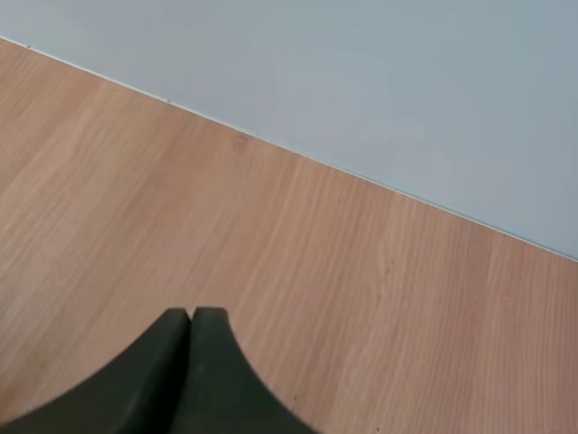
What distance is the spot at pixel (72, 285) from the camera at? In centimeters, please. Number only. 34.1
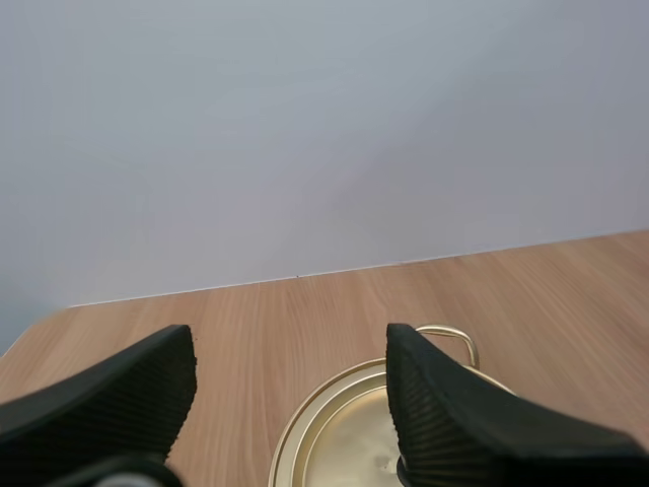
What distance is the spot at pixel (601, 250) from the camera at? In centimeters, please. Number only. 50.5
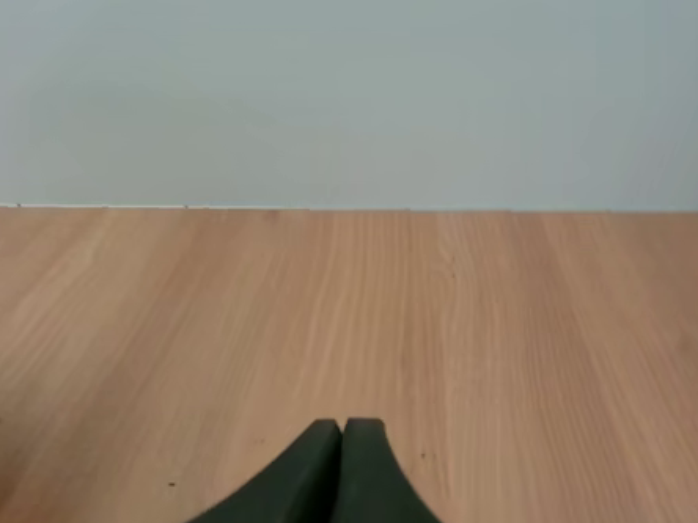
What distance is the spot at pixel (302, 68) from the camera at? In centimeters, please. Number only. 44.0
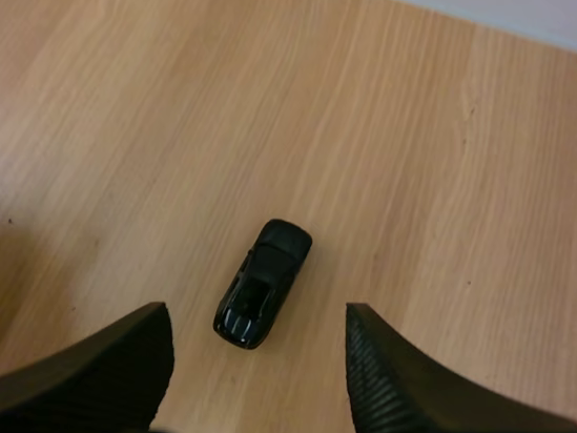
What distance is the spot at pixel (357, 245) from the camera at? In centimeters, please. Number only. 22.6
